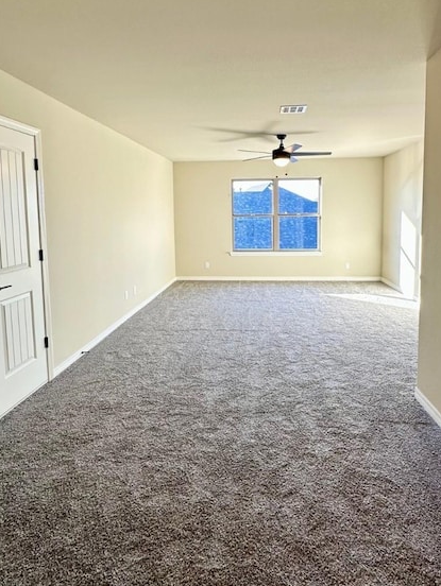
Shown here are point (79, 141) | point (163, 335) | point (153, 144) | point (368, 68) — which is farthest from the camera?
point (153, 144)

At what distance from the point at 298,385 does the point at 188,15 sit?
2.85 metres

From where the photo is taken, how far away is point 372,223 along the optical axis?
26.1 ft

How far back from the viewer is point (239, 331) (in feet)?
16.5

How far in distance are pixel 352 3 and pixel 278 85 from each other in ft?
4.42

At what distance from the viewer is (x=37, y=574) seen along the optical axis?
1.83 meters

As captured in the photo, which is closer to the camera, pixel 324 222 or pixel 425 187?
pixel 425 187

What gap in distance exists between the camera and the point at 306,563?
72.2 inches

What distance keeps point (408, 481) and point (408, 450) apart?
310mm

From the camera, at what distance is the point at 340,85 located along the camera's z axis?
3.21m

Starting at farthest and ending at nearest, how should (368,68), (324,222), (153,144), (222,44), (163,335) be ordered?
(324,222), (153,144), (163,335), (368,68), (222,44)

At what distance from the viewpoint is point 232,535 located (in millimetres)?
1994

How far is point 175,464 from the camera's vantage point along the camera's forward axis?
8.25 feet

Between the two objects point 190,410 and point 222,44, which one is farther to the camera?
point 190,410

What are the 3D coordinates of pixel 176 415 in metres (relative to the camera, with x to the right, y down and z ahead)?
(-0.31, 0.87, 3.08)

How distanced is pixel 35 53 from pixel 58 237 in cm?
172

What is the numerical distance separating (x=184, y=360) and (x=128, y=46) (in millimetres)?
2848

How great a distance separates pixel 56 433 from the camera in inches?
115

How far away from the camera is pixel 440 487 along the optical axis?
2.24 meters

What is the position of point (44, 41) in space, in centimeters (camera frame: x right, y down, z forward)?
(-110, -158, 236)

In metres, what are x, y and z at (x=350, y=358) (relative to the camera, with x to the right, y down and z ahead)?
(1.31, 0.62, 4.08)

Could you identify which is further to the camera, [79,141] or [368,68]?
[79,141]

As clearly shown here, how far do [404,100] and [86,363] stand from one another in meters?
4.07
